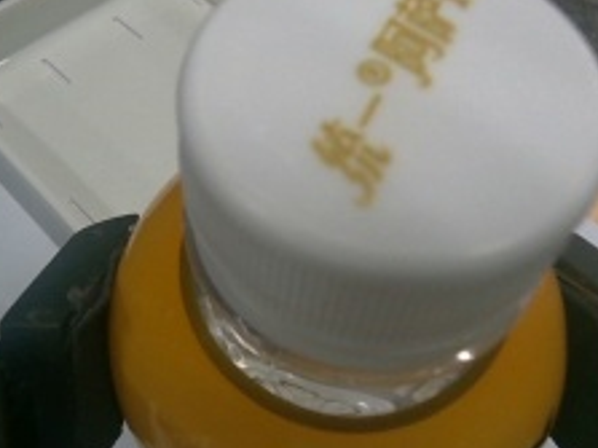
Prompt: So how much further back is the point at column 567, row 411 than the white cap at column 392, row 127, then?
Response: 4 cm

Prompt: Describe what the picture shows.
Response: A bottle of orange liquid with a white cap printed with gold Chinese characters sits between two dark gripper fingers, with a pale tray-like surface behind it.

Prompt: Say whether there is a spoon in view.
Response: No, there isn't.

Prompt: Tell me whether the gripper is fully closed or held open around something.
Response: Held open around a bottle.

